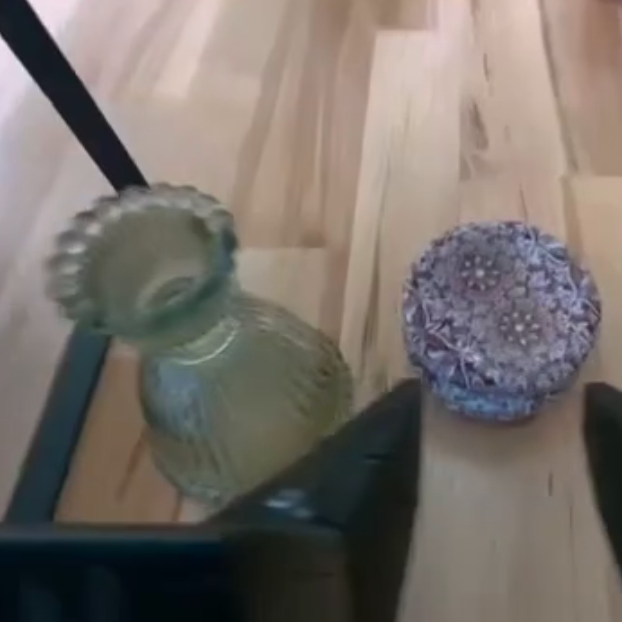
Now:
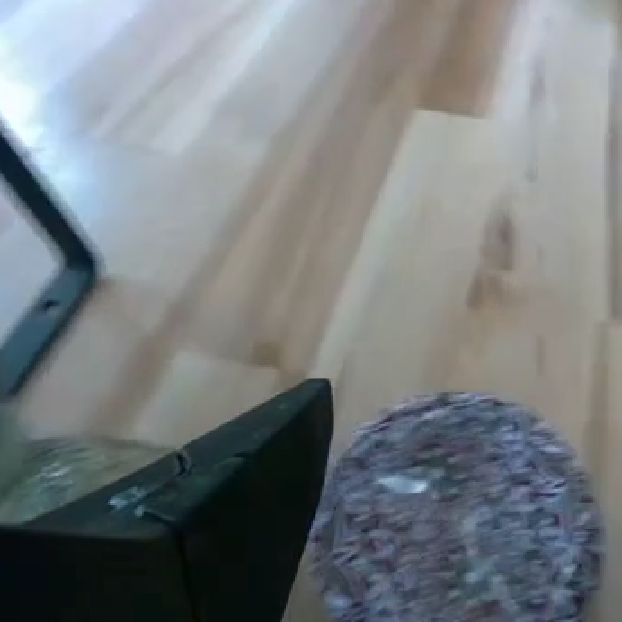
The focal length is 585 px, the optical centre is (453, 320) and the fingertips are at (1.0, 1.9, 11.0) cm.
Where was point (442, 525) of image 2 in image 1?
[492, 302]
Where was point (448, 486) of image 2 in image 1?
[489, 279]
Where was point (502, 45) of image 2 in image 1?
out of view
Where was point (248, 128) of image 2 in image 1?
[236, 65]
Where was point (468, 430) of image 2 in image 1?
[495, 243]
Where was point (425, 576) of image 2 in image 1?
[490, 330]
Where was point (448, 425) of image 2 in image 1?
[480, 241]
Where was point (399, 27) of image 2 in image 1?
out of view
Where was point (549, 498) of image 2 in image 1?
[559, 275]
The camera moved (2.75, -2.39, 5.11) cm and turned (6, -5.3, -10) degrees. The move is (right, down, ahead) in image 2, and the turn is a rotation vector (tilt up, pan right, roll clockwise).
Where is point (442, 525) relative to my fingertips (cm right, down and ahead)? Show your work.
Match in image 1: (492, 302)
Lens distortion: small
Corrected for the turn = (492, 302) rotated by (-6, 5.3, 10) degrees = (544, 375)
Disparity in y = 375 - 525 = -150 px
Pixels from centre = 375 - 320 = 55 px
Depth = (focal length * move down - pixels from centre * move ahead) / disparity = (585 * (-2.39) - 55 * 5.11) / (-150) = (-1398.15 - 281.05) / (-150) = -1679.2 / (-150) = 11.2 cm
Right of the camera = (x - centre x) * depth / focal length = (442 - 453) * 11.2 / 585 = -0.2 cm
Down from the camera = (y - centre y) * depth / focal length = (525 - 320) * 11.2 / 585 = 3.9 cm
Offset = (right, down, depth) - fingertips = (-0.2, 3.9, 11.2) - (1.0, 1.9, 11.0) = (-1.2, 2.0, 0.2) cm
Between the fingers? no
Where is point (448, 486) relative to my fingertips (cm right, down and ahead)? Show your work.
Match in image 1: (489, 279)
Lens distortion: small
Corrected for the turn = (489, 279) rotated by (-6, 5.3, 10) degrees = (545, 352)
Disparity in y = 352 - 486 = -134 px
Pixels from centre = 352 - 320 = 32 px
Depth = (focal length * move down - pixels from centre * move ahead) / disparity = (585 * (-2.39) - 32 * 5.11) / (-134) = (-1398.15 - 163.52) / (-134) = -1561.67 / (-134) = 11.7 cm
Right of the camera = (x - centre x) * depth / focal length = (448 - 453) * 11.7 / 585 = -0.1 cm
Down from the camera = (y - centre y) * depth / focal length = (486 - 320) * 11.7 / 585 = 3.3 cm
Offset = (right, down, depth) - fingertips = (-0.1, 3.3, 11.7) - (1.0, 1.9, 11.0) = (-1.1, 1.4, 0.7) cm
Between the fingers? maybe
